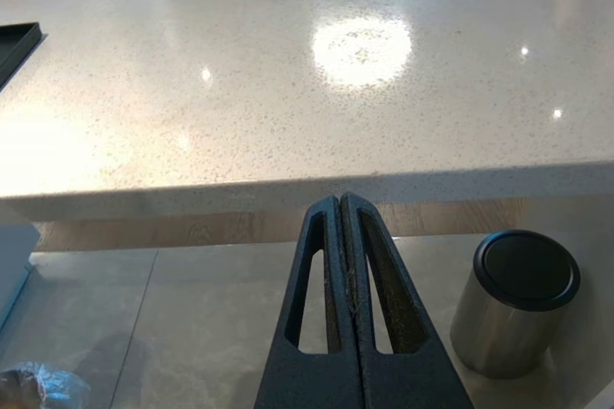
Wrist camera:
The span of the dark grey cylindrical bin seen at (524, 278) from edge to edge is 19 centimetres.
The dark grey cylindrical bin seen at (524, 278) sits 90 centimetres from the camera.
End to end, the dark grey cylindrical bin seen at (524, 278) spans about 35 centimetres.
